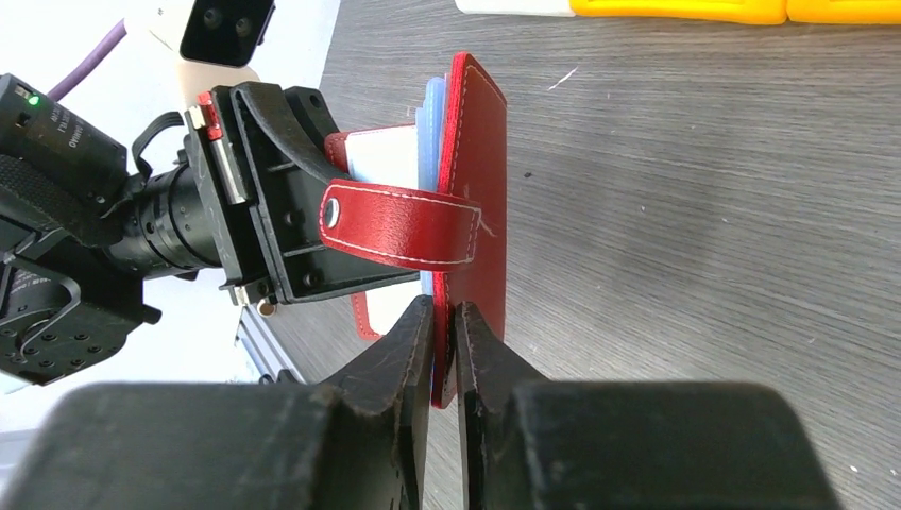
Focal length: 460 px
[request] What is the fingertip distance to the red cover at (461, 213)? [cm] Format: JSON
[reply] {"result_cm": 4}
